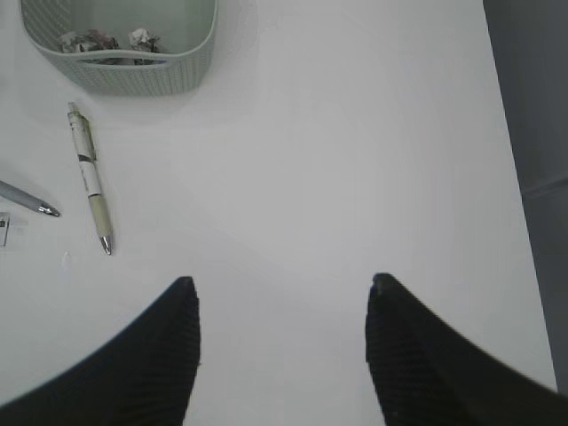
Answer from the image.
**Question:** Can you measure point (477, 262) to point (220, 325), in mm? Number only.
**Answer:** 261

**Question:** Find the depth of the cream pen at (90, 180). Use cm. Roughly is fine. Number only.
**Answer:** 40

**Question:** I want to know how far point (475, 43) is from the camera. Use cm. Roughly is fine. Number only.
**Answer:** 50

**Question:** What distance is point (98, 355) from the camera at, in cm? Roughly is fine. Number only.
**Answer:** 8

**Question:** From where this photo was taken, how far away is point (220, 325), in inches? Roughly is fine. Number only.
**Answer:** 15

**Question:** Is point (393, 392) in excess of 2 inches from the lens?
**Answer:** yes

